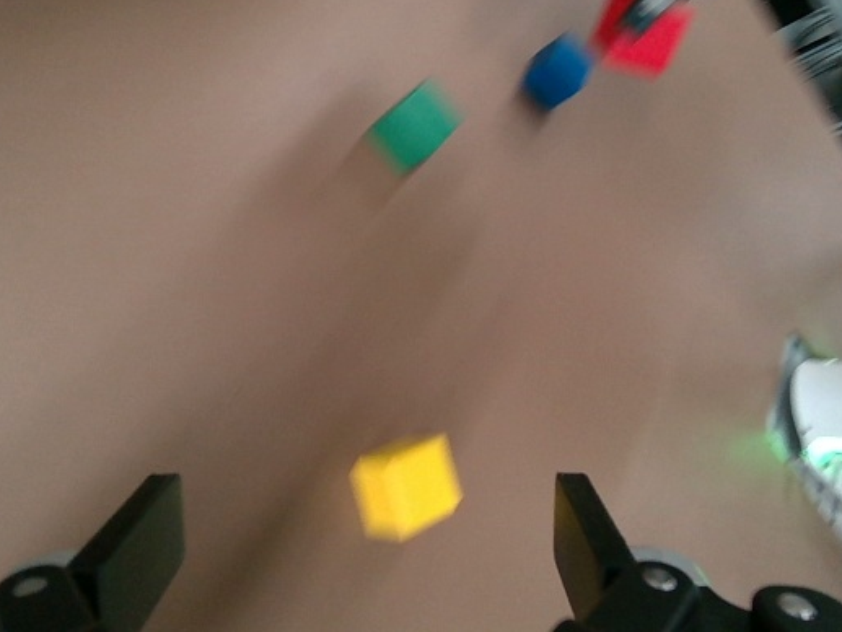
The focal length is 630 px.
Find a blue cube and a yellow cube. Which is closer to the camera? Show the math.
Blue cube: at (556, 72), depth ≈ 68.7 cm
Yellow cube: at (406, 486), depth ≈ 42.2 cm
Comparison: 42.2 < 68.7
Closer to the camera: yellow cube
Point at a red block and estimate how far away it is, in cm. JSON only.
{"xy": [644, 33], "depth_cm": 53.9}
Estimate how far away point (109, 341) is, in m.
0.391
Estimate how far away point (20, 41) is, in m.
0.409
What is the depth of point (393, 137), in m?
0.547
